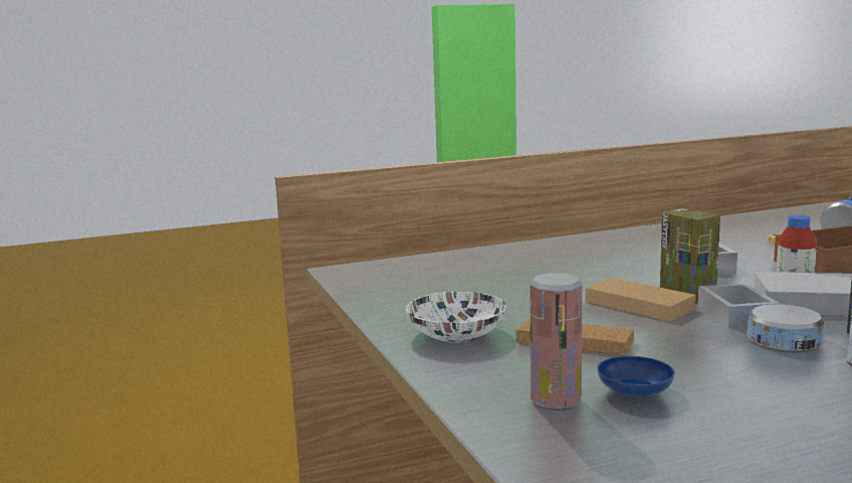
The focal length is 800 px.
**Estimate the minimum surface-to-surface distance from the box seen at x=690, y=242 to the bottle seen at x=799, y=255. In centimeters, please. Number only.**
11.5

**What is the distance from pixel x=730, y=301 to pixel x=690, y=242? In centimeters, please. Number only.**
9.9

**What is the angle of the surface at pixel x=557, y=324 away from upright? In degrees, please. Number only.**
0

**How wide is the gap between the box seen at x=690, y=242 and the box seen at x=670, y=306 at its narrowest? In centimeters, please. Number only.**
2.5

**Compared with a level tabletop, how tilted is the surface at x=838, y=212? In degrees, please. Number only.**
90

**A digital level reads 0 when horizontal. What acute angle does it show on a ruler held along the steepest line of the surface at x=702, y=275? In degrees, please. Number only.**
90

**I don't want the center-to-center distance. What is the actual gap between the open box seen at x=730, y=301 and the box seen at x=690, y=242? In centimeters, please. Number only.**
1.0

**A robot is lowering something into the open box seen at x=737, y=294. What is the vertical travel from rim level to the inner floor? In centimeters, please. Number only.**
2.2

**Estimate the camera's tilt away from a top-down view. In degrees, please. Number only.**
77

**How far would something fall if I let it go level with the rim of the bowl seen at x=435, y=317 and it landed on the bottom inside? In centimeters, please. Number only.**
3.5

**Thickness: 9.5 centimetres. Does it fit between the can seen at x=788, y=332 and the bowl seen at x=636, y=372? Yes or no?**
yes

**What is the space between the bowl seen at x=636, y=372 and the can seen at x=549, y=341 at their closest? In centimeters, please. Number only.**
2.2

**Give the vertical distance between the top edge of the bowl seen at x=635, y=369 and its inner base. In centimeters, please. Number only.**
2.0

